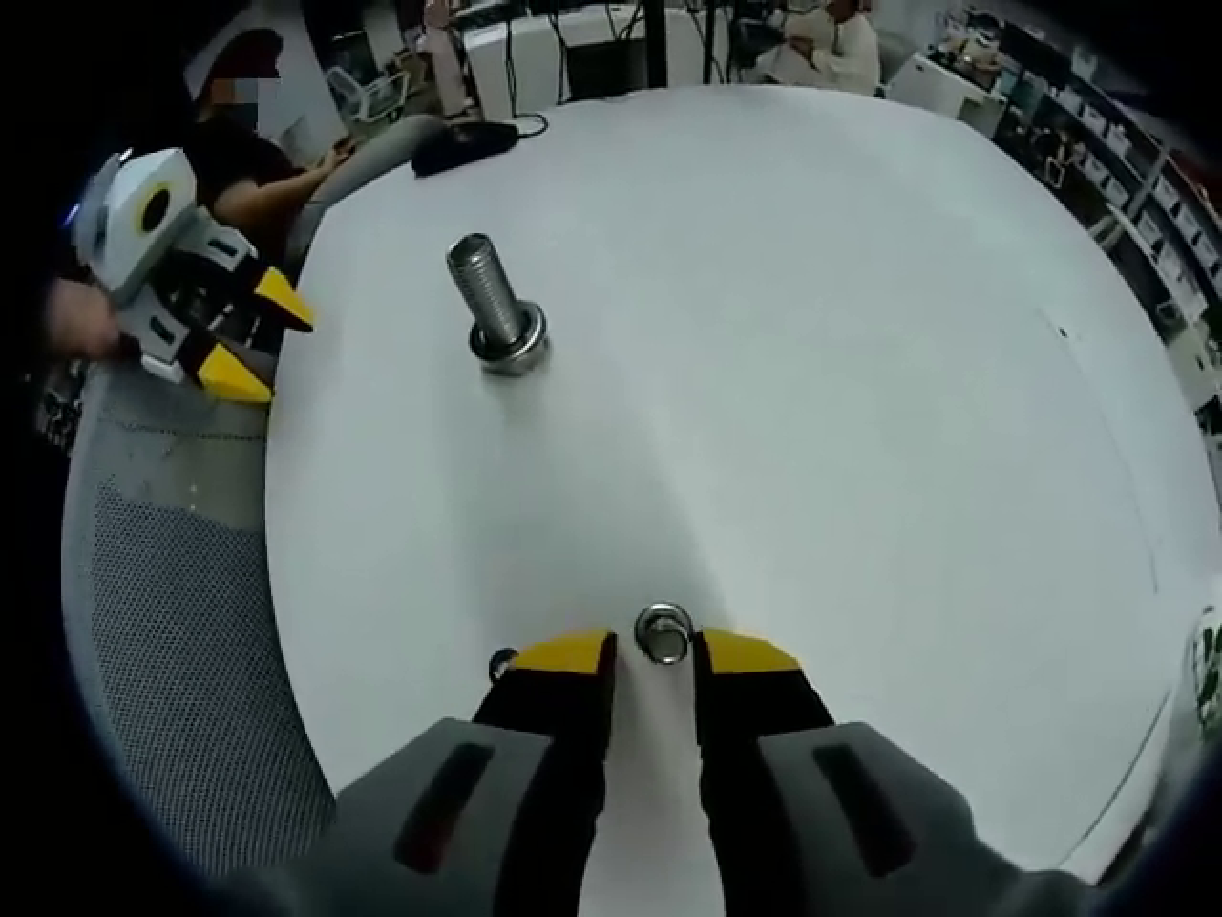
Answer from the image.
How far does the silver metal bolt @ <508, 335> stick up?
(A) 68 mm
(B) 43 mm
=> (A)
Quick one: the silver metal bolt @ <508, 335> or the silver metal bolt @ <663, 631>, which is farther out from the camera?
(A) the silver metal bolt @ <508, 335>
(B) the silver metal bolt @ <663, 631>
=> (A)
